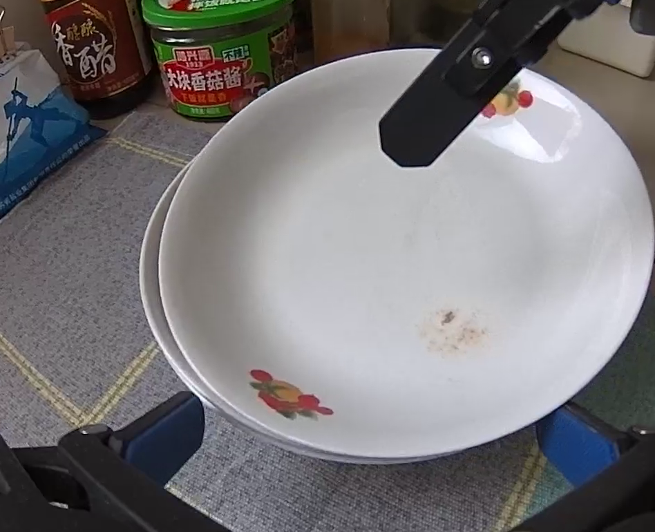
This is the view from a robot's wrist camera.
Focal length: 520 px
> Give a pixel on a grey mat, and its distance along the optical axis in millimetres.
x=32, y=309, 226 mm
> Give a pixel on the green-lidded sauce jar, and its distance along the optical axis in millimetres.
x=221, y=39, 273 mm
